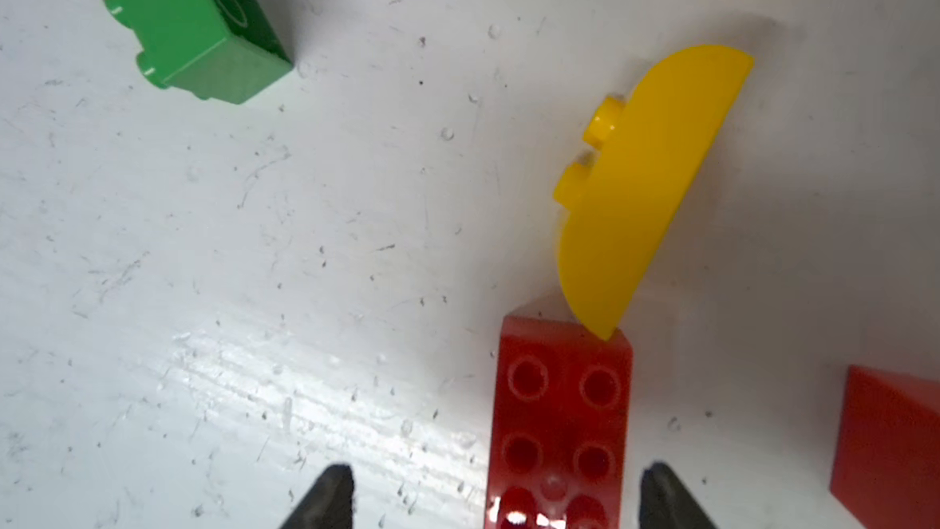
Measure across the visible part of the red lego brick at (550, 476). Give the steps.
Real span ≈ 2.9 cm
Edge pixels: (489, 471), (622, 482)
Apparent span = √((622 - 489)² + (482 - 471)²) = 133 px
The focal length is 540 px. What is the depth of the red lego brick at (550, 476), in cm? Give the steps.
Depth = focal length · real span / apparent span = 540 · 2.9 / 133 = 11.8 cm
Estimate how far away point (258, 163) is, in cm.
15.1
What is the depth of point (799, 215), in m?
0.141
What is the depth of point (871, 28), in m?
0.140
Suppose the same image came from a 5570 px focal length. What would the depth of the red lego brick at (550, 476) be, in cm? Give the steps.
Depth = focal length · real span / apparent span = 5570 · 2.9 / 133 = 121.5 cm
